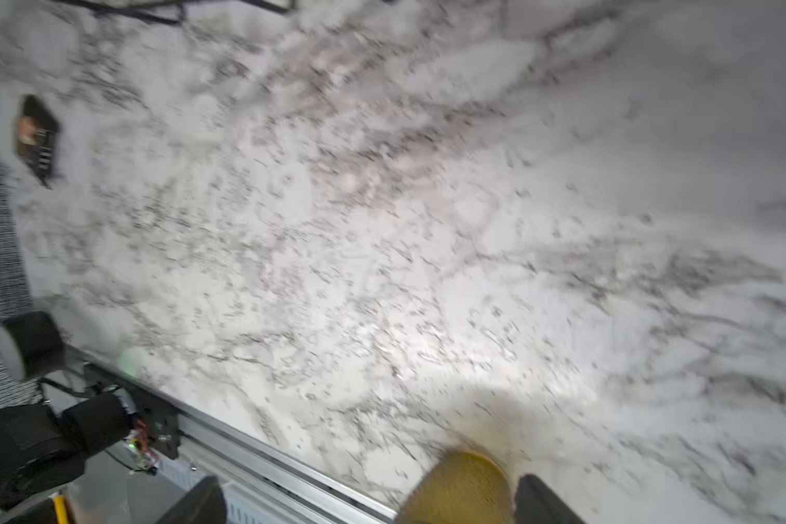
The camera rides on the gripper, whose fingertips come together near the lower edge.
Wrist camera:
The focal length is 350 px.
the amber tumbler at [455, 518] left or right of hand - Right.
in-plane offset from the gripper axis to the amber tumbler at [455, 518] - Right by 0.044 metres, down by 0.087 metres.
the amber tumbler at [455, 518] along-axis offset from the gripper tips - 0.053 metres.
